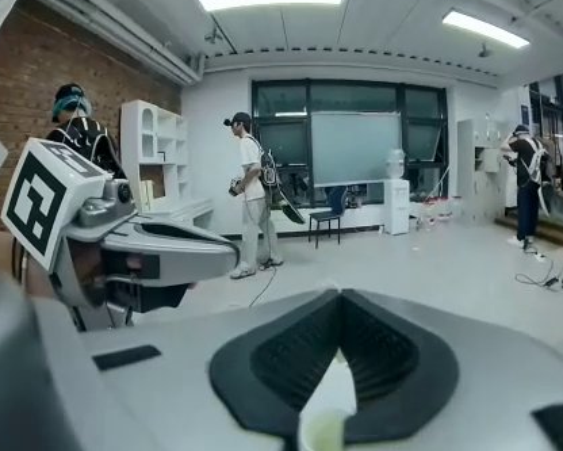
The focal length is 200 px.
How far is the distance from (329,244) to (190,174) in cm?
233.9

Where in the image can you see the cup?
[324,440]

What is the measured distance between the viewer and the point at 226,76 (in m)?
2.763

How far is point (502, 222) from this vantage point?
2.123 m

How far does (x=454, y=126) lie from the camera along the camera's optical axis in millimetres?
2387

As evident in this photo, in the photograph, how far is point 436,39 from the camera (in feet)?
4.828

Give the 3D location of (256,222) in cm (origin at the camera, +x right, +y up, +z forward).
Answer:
(-24.8, 2.5, 208.1)

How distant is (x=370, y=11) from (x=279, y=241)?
3.222 meters

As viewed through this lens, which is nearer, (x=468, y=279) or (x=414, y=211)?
(x=468, y=279)

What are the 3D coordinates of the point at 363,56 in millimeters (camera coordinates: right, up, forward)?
(1092, 2556, 2246)

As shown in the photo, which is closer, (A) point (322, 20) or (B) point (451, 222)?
(A) point (322, 20)

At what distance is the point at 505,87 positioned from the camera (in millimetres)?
1665

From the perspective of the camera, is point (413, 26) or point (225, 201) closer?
point (413, 26)

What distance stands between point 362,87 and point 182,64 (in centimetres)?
276.8

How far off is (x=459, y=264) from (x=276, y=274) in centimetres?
196.7

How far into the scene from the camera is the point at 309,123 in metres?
3.011

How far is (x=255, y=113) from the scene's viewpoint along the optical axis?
10.229ft

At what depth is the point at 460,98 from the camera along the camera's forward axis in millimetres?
2154
